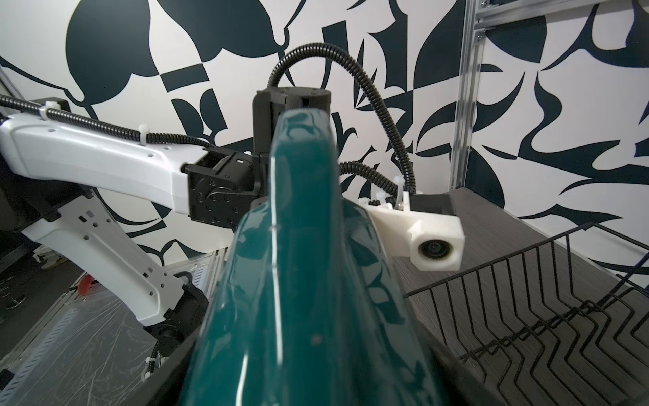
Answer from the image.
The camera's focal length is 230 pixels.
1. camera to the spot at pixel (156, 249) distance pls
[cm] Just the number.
68.6
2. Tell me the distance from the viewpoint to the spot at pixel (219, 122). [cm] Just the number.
55.5
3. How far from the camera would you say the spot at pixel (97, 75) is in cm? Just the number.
47.3
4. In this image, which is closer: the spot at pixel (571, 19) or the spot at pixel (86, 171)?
spot at pixel (86, 171)
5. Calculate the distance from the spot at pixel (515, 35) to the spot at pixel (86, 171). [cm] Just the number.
77.2
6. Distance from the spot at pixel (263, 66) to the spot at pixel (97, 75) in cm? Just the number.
34.1
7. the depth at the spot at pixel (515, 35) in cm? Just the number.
48.0
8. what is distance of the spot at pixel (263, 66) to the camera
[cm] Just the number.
51.9
